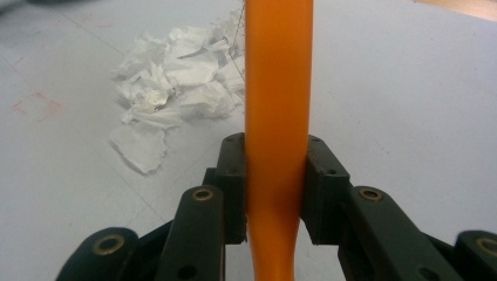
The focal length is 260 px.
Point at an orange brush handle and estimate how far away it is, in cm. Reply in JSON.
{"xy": [278, 19], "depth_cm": 7.8}
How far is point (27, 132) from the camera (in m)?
0.23
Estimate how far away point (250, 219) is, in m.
0.09
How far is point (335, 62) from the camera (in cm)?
26.4
